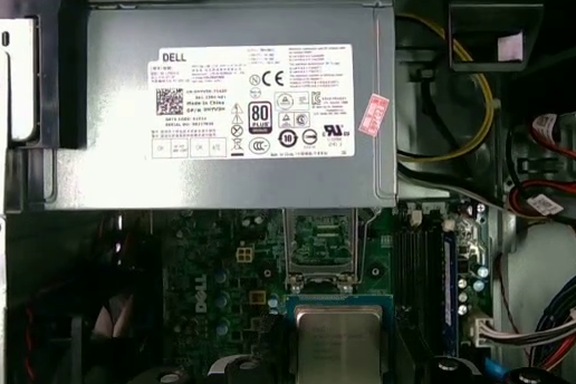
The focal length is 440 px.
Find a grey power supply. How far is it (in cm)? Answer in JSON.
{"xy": [226, 97], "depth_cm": 16.6}
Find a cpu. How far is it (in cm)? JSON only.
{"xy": [338, 351], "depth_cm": 15.0}
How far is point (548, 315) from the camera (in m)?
0.261
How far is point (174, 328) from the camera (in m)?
0.300
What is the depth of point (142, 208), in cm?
16.6
